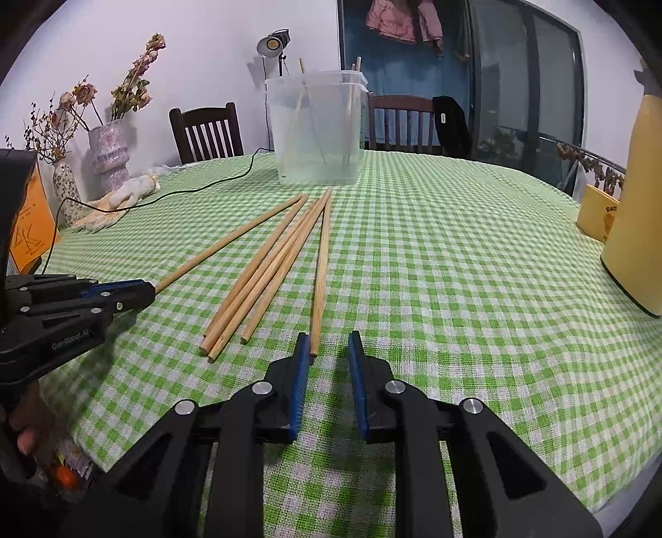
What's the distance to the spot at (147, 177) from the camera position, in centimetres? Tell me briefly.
The spot at (147, 177) sits 45 centimetres from the camera.

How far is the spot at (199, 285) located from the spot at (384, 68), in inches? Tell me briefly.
The straight-line distance between the spot at (199, 285) and the spot at (384, 68) is 131 inches.

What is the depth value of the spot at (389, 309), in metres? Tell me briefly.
The z-distance from the camera to the spot at (389, 309) is 0.15 metres.

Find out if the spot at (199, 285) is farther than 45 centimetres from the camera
No

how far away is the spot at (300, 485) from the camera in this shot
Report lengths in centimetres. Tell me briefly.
In this image, the depth of the spot at (300, 485) is roughly 7 centimetres.

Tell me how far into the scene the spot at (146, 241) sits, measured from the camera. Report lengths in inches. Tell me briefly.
The z-distance from the camera to the spot at (146, 241) is 10 inches.

